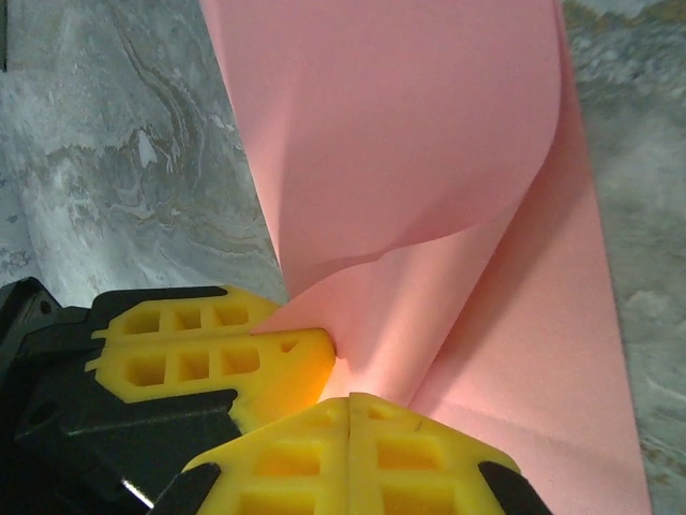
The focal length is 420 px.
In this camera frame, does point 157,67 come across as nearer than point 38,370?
No

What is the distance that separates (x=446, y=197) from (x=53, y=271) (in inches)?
23.41

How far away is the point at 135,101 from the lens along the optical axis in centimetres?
20.3

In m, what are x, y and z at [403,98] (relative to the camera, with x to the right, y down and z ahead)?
(0.013, -0.036, 0.094)

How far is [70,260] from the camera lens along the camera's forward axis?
1.392 ft

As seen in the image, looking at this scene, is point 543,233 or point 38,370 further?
point 38,370

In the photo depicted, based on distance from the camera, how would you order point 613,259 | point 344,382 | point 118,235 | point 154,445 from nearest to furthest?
point 613,259 → point 154,445 → point 344,382 → point 118,235

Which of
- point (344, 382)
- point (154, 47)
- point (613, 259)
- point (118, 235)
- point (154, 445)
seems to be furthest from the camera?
point (118, 235)

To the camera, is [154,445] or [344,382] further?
[344,382]

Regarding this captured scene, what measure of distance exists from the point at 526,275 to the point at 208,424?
79 mm

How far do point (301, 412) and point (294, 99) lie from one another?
8.6cm

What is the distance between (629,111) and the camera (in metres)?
0.065

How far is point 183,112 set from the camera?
0.170 metres

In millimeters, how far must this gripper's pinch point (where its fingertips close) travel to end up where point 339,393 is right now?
33

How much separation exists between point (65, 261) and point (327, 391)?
434 millimetres

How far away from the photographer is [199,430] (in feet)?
0.324

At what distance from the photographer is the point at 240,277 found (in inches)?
6.70

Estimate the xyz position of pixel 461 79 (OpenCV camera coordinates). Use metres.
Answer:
(0.023, -0.036, 0.083)

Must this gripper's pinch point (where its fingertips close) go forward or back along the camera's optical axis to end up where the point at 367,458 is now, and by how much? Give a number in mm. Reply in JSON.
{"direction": "back", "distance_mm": 29}

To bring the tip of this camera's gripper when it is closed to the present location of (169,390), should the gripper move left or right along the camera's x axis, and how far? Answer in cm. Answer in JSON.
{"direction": "left", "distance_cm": 4.4}

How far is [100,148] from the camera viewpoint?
263mm

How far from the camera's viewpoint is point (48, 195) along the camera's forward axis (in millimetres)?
424

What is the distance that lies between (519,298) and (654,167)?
0.110 ft

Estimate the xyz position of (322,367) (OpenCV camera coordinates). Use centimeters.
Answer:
(-0.7, 3.2, 12.4)

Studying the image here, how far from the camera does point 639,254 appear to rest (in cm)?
6.9

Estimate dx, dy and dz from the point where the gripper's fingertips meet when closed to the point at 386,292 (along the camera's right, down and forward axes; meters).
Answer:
(0.009, -0.027, 0.011)
